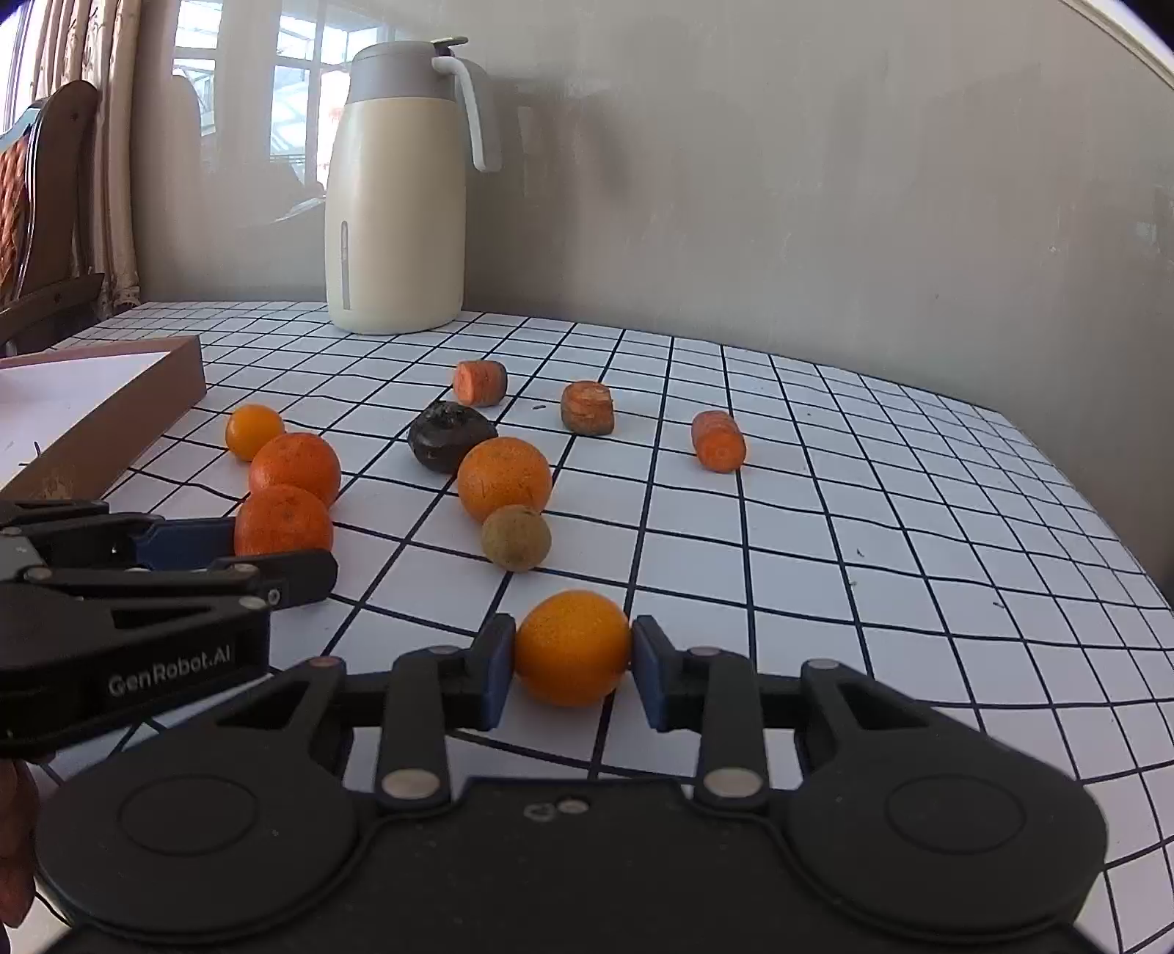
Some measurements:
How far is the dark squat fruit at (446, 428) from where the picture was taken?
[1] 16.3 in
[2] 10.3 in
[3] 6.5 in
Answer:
2
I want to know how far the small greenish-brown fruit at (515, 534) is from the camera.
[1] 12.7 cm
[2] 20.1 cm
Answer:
2
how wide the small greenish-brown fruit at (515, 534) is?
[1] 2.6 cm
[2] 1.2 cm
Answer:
1
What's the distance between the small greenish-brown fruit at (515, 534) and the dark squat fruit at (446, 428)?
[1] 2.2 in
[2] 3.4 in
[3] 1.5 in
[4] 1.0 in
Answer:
2
